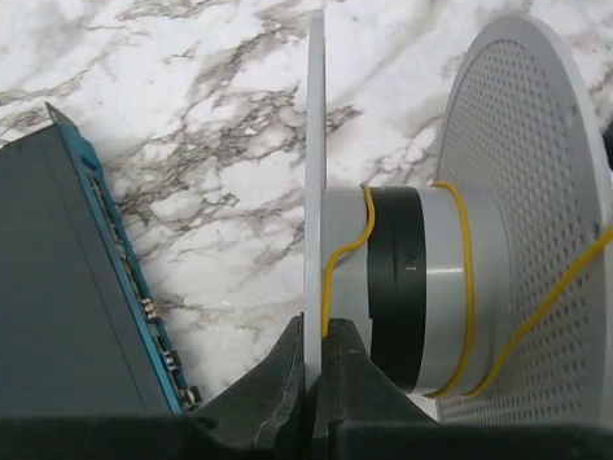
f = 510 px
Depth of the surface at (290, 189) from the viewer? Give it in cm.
40.9
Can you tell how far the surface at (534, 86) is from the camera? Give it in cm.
14.0
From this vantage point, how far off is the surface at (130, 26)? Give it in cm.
44.9
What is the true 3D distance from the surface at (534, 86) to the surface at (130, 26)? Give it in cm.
39.6
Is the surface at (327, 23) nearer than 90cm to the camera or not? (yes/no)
Yes.
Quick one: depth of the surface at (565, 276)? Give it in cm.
12.2
